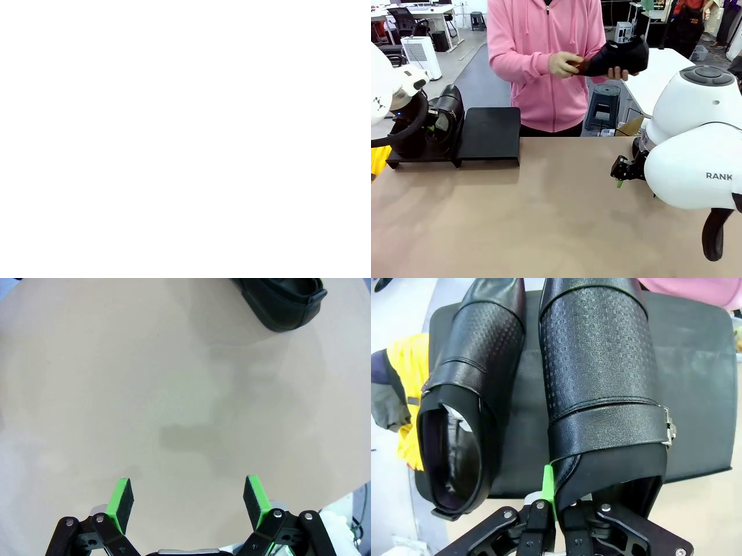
So which is further, the spot at (395, 322) or the shoe located at (599, 376)? spot at (395, 322)
How far does the camera sit from the stand located at (696, 394)? I need it in millimetres. Just the number. 234
What's the z-distance of the spot at (456, 440) from the camera? I need it in millimetres. Just the number. 206
Find the distance between the spot at (487, 443) and the camera. I need it in millimetres. Just the number. 161
How much farther from the viewer is the spot at (398, 387) than the spot at (582, 419)? I need it in millimetres. Just the number. 449
how far apart the stand located at (696, 394) and the shoe located at (599, 376)
I need it in millimetres. Just the number. 210
Depth estimate for the spot at (386, 502), please. I need it in millimetres. Just the number. 1196
